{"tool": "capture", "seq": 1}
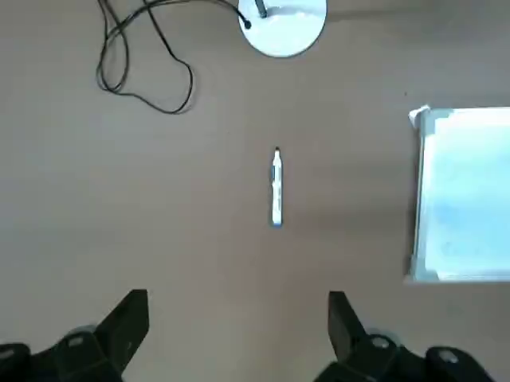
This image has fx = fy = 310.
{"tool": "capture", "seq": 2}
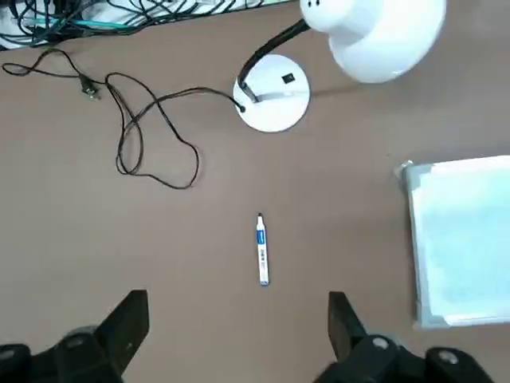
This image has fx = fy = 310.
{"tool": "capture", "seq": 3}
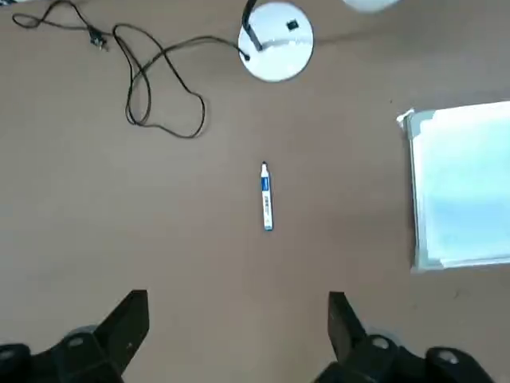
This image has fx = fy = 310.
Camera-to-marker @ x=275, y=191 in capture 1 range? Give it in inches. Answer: 21.2 inches
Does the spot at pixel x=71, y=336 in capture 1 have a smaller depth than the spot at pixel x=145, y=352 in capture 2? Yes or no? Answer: Yes
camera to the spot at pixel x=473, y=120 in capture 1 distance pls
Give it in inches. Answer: 19.5 inches
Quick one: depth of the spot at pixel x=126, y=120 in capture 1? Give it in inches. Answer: 21.0 inches
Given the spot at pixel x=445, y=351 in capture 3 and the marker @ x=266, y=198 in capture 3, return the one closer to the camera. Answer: The spot at pixel x=445, y=351 in capture 3
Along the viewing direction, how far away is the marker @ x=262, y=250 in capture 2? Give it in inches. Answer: 22.9 inches
